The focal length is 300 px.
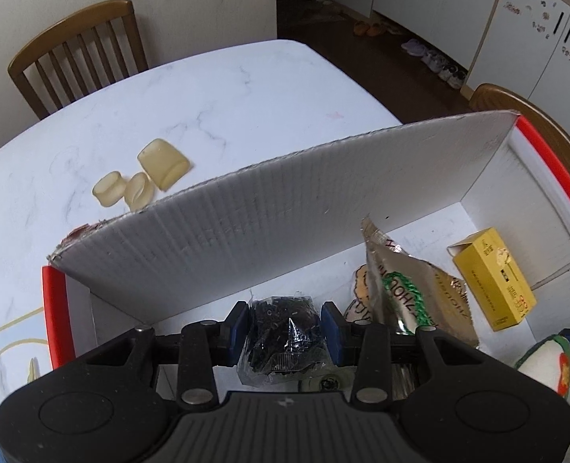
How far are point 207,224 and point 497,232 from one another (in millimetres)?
203

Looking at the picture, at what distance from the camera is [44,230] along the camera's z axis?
0.735 feet

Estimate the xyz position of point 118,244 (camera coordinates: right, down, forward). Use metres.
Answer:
(-0.067, 0.005, 0.107)

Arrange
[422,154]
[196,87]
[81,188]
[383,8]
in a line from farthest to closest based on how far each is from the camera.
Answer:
[383,8]
[196,87]
[81,188]
[422,154]

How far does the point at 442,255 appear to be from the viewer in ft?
0.693

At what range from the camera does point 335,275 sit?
20.5 cm

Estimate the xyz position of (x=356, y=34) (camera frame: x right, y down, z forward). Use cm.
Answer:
(55.7, -154.3, 190.3)

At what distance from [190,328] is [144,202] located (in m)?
0.175

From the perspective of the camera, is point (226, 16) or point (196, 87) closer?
point (196, 87)

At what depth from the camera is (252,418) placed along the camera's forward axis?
0.052 meters

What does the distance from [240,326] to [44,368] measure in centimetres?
20.1

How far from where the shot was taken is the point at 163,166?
0.781 ft

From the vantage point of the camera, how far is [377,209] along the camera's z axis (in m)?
0.181

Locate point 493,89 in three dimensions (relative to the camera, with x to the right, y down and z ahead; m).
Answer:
(0.308, -0.213, 0.322)

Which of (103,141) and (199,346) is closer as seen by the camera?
(199,346)

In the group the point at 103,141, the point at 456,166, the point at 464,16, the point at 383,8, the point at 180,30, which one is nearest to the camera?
the point at 456,166

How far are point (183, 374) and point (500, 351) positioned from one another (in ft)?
0.751

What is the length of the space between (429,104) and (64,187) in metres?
1.813

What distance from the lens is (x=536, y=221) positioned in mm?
156

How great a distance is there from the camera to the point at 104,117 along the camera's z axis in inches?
11.73

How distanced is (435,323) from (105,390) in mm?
130

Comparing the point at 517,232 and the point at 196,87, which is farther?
the point at 196,87

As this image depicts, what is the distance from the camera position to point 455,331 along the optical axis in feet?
0.391
